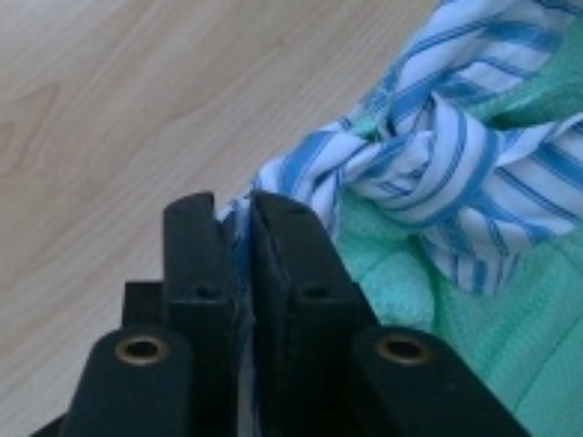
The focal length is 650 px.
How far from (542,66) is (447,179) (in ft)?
0.124

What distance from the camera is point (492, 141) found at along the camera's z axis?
113 mm

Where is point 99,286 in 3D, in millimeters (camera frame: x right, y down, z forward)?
(-68, 25, 223)

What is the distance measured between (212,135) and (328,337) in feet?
0.614

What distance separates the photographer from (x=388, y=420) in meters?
0.064

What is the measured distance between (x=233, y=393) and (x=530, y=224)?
0.069 m

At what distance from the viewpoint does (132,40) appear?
26.9 centimetres

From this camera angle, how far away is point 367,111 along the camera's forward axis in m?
0.114

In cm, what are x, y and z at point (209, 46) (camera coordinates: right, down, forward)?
(-3.5, -7.3, 27.2)

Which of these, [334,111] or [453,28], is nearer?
[453,28]

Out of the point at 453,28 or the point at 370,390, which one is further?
the point at 453,28

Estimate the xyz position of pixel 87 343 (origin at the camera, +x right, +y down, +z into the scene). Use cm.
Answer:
(-7.0, 4.3, 21.5)

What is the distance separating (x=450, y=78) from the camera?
120mm

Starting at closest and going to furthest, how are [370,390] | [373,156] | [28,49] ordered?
[370,390] < [373,156] < [28,49]

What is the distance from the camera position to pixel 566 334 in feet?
0.750

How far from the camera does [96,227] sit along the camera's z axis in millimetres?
233

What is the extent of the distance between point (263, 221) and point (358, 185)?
0.079ft

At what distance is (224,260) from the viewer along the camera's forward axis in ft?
0.275

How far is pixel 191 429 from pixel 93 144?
201 mm

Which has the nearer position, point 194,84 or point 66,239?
point 66,239

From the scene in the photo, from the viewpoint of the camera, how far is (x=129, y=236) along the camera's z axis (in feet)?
0.763

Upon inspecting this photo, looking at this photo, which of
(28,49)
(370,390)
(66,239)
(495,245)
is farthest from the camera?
(28,49)

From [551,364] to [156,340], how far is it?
178 millimetres
